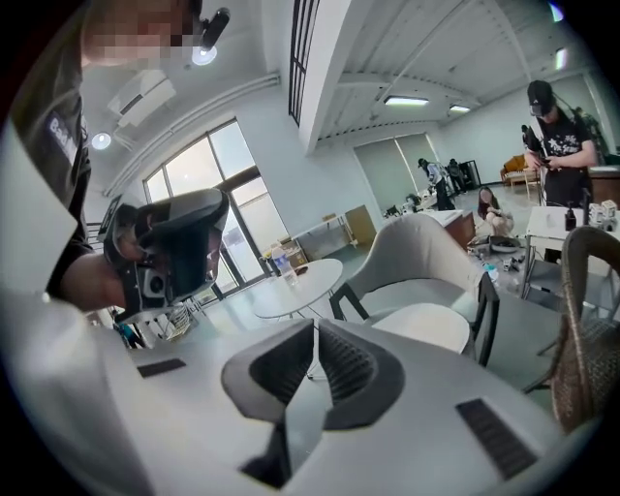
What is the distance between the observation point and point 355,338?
0.239 ft

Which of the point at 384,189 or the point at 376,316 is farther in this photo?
the point at 384,189

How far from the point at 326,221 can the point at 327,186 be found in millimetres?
938

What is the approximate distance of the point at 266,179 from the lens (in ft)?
10.174

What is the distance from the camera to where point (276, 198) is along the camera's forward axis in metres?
3.186

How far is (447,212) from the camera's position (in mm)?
1100

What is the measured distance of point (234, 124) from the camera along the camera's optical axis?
2.971 meters

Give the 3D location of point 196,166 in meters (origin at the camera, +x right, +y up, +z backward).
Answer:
(-3.156, 2.150, -2.978)

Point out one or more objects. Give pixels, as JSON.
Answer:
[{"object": "cushion", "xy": [426, 325]}]

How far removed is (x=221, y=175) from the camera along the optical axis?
3.140 meters

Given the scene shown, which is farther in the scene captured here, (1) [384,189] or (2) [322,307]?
(1) [384,189]

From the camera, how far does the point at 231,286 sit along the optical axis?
3544mm

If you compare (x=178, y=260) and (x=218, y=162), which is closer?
(x=178, y=260)

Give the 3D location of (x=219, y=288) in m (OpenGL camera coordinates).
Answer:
(-2.582, -1.136, -3.490)

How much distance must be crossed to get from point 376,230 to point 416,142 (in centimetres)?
355.3

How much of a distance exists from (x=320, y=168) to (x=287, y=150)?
0.892 meters

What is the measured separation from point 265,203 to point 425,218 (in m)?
3.493

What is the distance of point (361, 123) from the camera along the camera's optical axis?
293.7 cm
